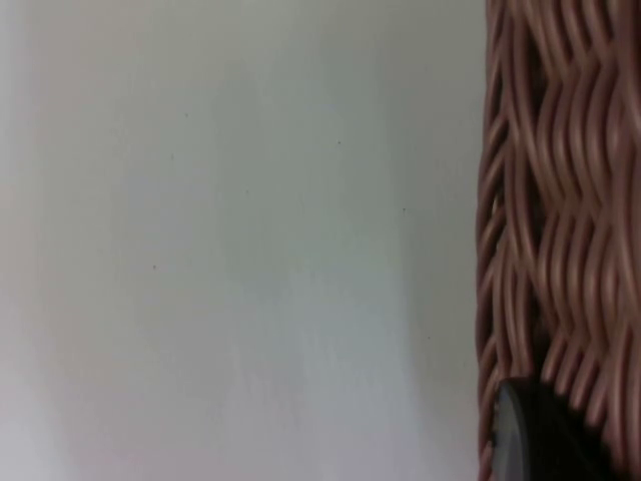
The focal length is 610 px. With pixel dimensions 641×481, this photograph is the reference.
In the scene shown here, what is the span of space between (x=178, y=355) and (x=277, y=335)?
40 mm

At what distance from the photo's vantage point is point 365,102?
26.2cm

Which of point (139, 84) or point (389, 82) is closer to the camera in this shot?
point (139, 84)

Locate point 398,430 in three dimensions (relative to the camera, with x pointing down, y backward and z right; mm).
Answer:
(78, -269, 32)

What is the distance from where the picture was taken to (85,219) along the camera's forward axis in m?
0.223

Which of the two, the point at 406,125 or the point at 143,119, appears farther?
the point at 406,125

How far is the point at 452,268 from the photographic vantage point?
11.00 inches

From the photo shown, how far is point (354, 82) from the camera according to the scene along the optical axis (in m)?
0.260

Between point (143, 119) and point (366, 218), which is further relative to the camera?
point (366, 218)

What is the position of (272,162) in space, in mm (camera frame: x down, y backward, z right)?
(-36, -249, -21)

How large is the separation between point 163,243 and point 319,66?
97 mm

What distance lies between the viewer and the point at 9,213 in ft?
0.701

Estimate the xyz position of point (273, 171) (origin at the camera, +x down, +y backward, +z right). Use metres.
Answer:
(-0.032, -0.249, -0.021)

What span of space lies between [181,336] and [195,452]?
45mm

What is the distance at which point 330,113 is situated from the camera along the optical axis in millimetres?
257

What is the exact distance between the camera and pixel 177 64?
9.28 inches

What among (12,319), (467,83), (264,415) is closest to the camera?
(12,319)

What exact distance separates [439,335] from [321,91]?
4.68 inches

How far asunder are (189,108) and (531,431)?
175 mm

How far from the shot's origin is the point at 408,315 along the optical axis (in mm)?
271

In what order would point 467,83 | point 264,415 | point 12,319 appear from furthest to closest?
point 467,83, point 264,415, point 12,319

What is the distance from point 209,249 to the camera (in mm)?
239

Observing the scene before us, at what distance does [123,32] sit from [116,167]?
0.050m
